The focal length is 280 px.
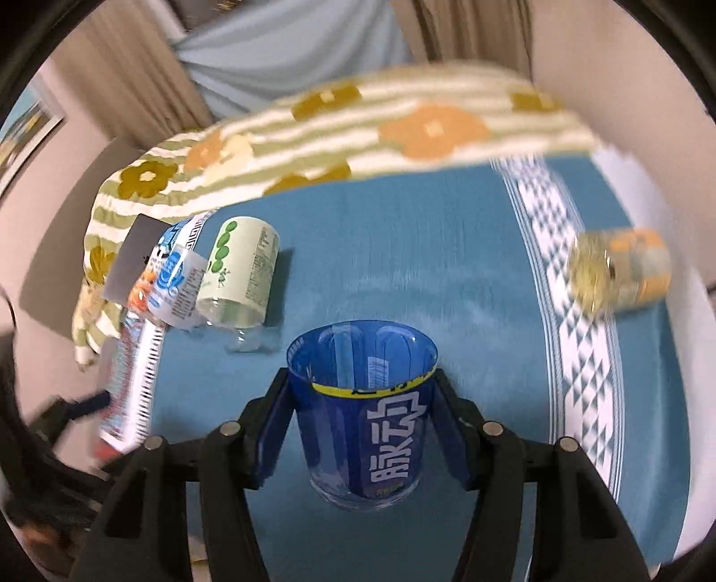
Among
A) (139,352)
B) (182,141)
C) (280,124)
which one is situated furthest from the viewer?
(182,141)

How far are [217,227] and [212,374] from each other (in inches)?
8.15

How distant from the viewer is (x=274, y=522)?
0.159 metres

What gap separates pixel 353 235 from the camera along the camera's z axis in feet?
0.831

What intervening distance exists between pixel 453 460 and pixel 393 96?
937 mm

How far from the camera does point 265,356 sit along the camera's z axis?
0.225 m

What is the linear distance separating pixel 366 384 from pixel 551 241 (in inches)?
7.74

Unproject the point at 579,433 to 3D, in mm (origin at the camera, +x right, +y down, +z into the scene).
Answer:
(153, 89, 130)

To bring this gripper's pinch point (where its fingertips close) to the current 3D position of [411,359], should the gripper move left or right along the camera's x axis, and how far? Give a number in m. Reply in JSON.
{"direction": "right", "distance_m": 0.024}

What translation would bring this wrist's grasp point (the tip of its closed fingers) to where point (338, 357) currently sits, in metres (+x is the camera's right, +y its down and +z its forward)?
(-0.012, -0.010, 0.011)

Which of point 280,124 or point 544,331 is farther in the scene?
point 280,124

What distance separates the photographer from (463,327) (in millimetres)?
189

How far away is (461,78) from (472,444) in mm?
1080

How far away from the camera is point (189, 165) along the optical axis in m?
0.911

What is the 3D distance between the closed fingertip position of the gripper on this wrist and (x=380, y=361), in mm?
19

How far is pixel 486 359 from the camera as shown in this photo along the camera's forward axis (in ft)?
0.574

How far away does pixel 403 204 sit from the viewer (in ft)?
0.835

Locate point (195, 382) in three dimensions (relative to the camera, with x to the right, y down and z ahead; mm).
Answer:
(-166, 78, 236)

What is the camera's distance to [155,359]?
26.9cm

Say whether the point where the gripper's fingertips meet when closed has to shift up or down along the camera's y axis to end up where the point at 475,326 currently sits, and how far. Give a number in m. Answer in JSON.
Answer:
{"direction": "up", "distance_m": 0.021}

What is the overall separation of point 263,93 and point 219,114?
297 millimetres

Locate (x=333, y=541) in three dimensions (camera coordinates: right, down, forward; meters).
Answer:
(-0.019, 0.171, 0.144)

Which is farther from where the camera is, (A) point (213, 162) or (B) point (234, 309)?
(A) point (213, 162)

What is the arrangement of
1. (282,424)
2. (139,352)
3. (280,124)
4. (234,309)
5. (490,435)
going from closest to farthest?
1. (490,435)
2. (282,424)
3. (234,309)
4. (139,352)
5. (280,124)

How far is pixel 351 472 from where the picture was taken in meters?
0.096

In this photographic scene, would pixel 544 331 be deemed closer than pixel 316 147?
Yes

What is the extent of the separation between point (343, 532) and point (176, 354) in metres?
0.251
